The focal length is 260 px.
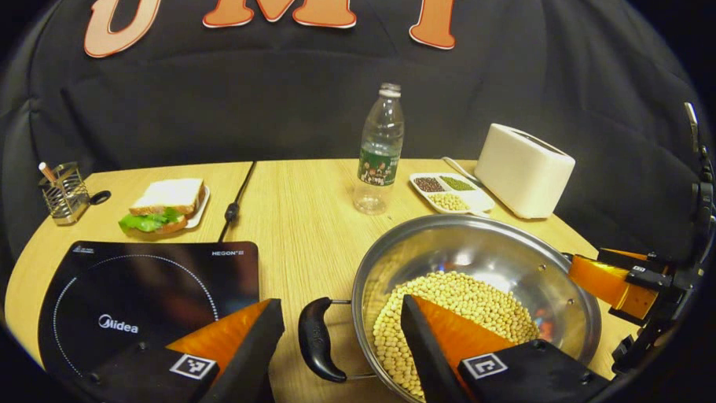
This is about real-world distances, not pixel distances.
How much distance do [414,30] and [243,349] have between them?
0.637 m

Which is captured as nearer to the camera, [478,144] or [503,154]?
[503,154]

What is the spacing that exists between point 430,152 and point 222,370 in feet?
2.200

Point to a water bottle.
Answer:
(380,149)

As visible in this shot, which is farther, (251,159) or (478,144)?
(478,144)

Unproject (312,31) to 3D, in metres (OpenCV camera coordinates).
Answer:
(-0.081, -0.380, 0.382)

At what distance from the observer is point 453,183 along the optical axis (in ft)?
1.676

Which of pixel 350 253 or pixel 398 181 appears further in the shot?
pixel 398 181

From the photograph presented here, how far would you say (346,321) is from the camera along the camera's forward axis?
0.216 m

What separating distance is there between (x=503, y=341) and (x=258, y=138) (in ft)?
1.780

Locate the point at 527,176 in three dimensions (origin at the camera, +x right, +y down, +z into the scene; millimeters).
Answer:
(317, -49, 389)

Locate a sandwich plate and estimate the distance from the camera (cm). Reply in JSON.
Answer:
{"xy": [166, 204], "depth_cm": 29.1}

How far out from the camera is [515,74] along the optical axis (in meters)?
0.535

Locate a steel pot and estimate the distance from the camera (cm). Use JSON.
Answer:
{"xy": [464, 247], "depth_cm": 27.9}

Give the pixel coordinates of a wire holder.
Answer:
(64, 190)

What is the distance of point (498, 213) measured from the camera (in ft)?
1.411

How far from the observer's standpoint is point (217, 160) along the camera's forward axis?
491 mm

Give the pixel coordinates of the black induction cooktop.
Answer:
(150, 286)

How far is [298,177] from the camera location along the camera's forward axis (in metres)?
0.491

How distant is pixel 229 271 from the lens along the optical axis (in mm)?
207

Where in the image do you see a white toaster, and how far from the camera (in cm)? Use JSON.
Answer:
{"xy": [526, 168], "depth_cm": 39.1}

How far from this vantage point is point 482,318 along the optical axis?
217 mm

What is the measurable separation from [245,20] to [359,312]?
1.805ft
